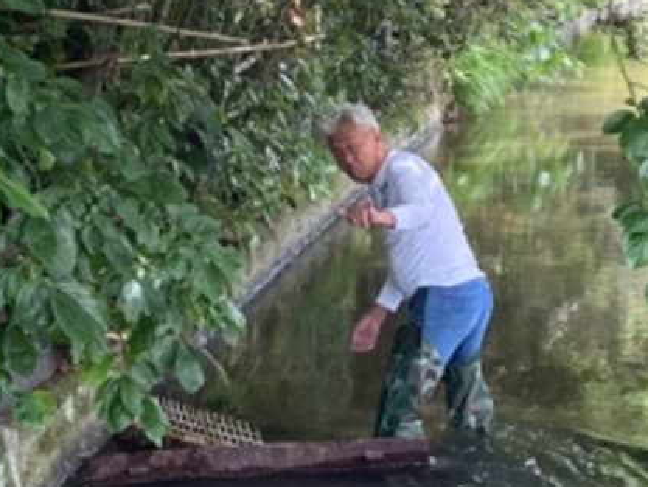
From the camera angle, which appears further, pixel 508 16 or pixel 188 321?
pixel 508 16

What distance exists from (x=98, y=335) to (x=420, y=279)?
301 centimetres

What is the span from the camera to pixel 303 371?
8215 mm

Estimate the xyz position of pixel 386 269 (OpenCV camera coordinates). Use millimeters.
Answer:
(476, 202, 10974)

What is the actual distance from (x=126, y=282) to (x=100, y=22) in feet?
3.98

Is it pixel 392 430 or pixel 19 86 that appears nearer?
pixel 19 86

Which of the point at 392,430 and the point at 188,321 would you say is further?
the point at 392,430

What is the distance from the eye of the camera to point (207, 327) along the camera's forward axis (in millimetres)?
4554

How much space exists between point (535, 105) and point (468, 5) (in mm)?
9147

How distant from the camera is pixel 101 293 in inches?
155

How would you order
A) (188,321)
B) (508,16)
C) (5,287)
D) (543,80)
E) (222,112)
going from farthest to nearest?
(543,80) > (508,16) > (222,112) > (188,321) > (5,287)

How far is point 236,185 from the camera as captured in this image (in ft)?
29.2

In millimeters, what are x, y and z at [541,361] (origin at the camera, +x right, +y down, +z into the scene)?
(1249, 678, 8242)

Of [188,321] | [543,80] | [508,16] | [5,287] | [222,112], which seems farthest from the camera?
[543,80]

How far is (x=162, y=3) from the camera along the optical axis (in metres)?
6.32

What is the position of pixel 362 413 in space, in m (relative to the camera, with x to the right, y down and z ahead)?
(0.20, 0.87, 7.39)

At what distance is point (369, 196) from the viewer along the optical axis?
6360 millimetres

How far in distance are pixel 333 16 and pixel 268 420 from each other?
307cm

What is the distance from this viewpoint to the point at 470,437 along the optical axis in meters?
6.79

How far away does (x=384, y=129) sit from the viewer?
1329 cm

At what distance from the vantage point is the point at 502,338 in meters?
8.76

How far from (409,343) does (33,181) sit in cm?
274

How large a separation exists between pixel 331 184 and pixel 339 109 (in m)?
5.57
